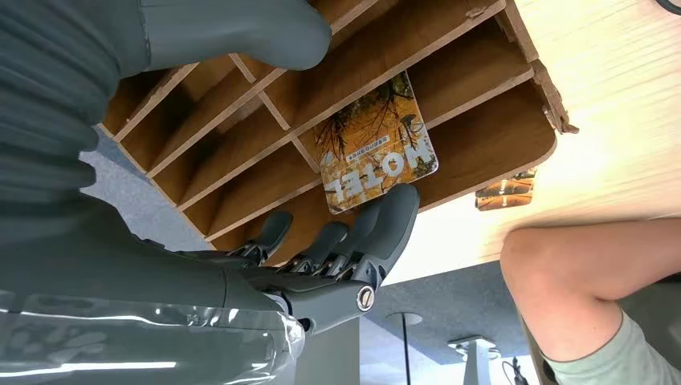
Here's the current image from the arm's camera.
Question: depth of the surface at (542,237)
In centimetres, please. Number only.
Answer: 32.2

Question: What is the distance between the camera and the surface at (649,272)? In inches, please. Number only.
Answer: 11.6

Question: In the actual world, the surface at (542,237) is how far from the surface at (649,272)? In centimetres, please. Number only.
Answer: 8.5

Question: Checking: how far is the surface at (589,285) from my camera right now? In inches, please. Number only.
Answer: 11.9

